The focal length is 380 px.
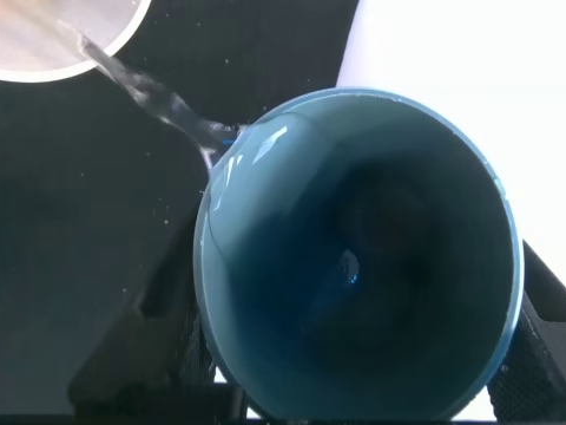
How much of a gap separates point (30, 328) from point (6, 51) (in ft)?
0.865

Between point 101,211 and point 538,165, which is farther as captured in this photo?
point 538,165

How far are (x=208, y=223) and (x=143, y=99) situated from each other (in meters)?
0.240

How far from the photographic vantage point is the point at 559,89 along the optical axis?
40.1cm

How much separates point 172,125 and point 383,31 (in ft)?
0.975

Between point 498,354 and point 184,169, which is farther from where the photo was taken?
point 184,169

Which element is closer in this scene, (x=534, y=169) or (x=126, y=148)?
(x=126, y=148)

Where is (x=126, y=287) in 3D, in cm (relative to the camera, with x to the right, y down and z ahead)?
(-15.1, 7.3, 38.3)

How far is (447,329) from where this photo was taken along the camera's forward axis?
0.311 feet

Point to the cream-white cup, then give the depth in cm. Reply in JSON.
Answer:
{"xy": [34, 40], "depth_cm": 13.5}

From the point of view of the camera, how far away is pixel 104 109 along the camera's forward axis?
267 millimetres

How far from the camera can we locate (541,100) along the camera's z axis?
41.1 centimetres

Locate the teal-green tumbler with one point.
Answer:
(294, 176)

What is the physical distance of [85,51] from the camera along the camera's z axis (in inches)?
5.29

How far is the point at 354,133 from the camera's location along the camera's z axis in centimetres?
9.6

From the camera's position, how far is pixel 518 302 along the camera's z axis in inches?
2.77

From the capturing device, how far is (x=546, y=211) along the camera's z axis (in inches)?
17.33

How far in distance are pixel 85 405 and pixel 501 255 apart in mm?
82

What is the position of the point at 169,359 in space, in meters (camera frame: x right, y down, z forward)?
(-0.020, 0.027, 0.071)
